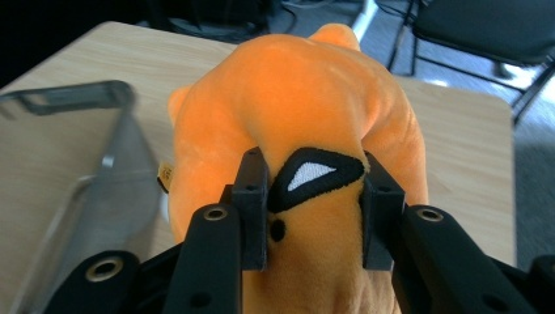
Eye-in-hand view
The distance from the orange soft toy at column 293, row 98 to pixel column 385, row 264 is 57 millimetres.
In the comparison between pixel column 96, row 233 and the orange soft toy at column 293, row 98, the closer to the camera is the orange soft toy at column 293, row 98.
Seen from the camera, pixel column 237, row 122 lies at a depth of 109 millimetres.
The photo places pixel column 385, row 264 at a depth of 80 millimetres.
Pixel column 55, row 229 lies at roughly 331 millimetres from the camera.
Pixel column 482, row 209 appears at a camera distance of 300 millimetres.
In this image, the depth of pixel column 45, row 264 is roughly 306 millimetres.
